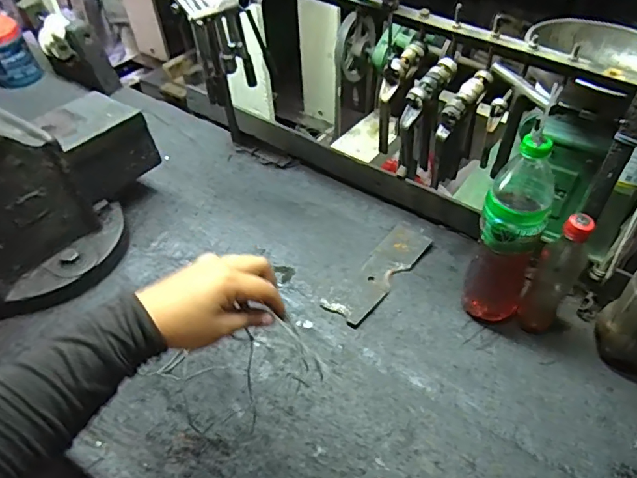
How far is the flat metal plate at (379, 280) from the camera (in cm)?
73.2
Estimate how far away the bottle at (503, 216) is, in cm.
60.3
